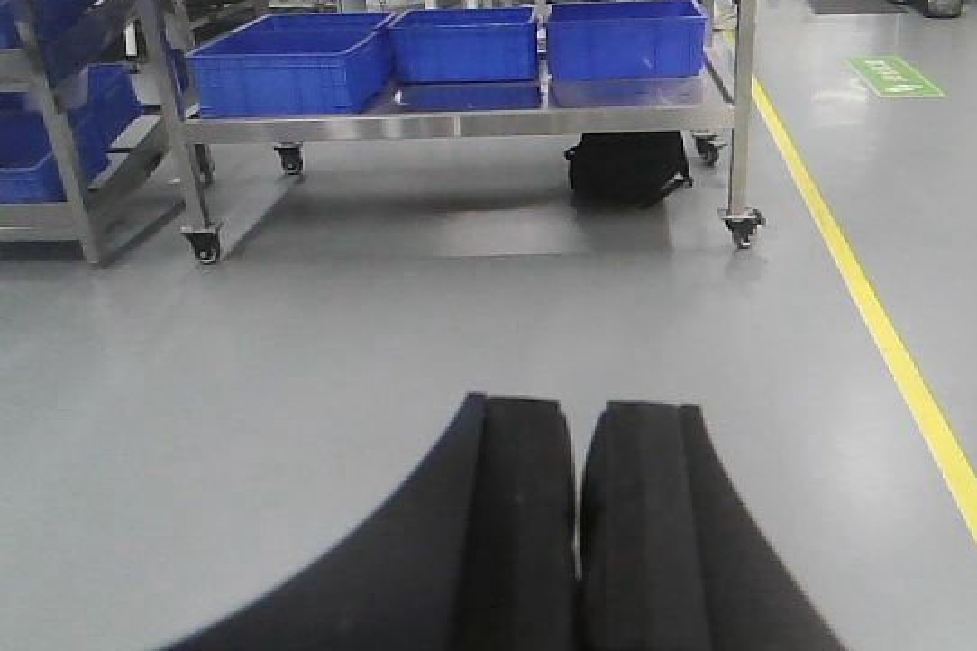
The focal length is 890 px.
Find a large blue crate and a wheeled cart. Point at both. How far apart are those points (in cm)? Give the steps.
Large blue crate: at (606, 38), depth ≈ 241.9 cm
Wheeled cart: at (711, 101), depth ≈ 219.4 cm
Difference in the image plane ≈ 32.6 cm
Depth difference = 241.9 - 219.4 = 22.5 cm
Distance = sqrt(difference in the image plane^2 + depth difference^2) = sqrt(32.6^2 + 22.5^2) = 39.6 cm
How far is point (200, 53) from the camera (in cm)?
222.1
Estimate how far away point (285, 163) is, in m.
2.864
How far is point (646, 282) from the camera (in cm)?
214.6
